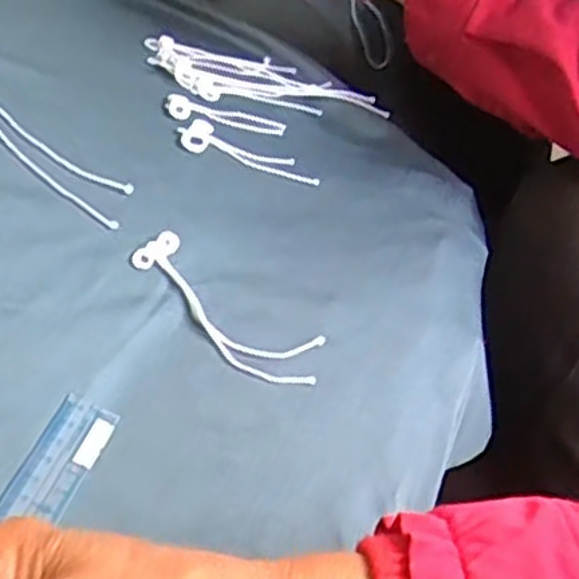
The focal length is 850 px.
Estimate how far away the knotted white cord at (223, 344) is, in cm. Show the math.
Edges: (131, 254), (316, 383)
Real span: about 11.8 cm
Span in pixels = sqrt((316 - 131)^2 + (383 - 254)^2) = 226 px
Depth = focal length * real span / span in pixels = 850 * 11.8 / 226 = 44.4 cm
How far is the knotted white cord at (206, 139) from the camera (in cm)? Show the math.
Edges: (178, 139), (319, 179)
Real span: about 9.2 cm
Span in pixels = sqrt((319 - 178)^2 + (179 - 139)^2) = 147 px
Depth = focal length * real span / span in pixels = 850 * 9.2 / 147 = 53.2 cm
